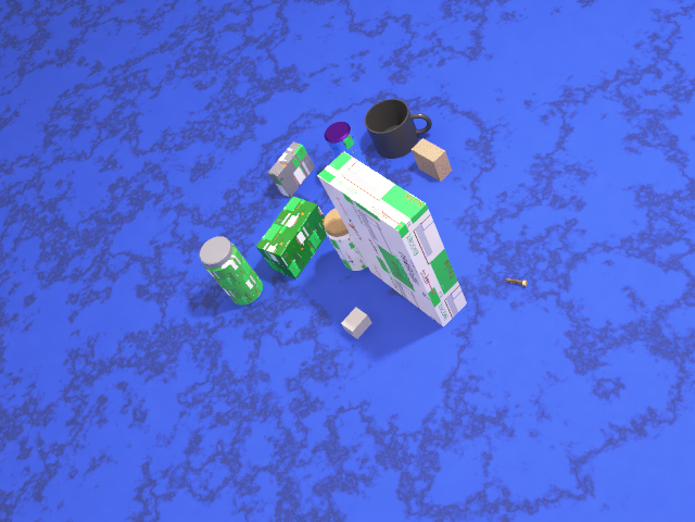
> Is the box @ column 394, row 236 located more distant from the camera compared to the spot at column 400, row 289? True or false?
False.
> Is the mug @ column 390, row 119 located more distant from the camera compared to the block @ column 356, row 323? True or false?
True.
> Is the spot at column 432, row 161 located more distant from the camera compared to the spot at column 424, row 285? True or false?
True.
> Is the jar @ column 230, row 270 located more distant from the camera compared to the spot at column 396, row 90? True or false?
False.
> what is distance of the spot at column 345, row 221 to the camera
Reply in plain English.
Its depth is about 1.30 m.
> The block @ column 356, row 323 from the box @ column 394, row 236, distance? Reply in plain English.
Somewhere around 0.26 m.
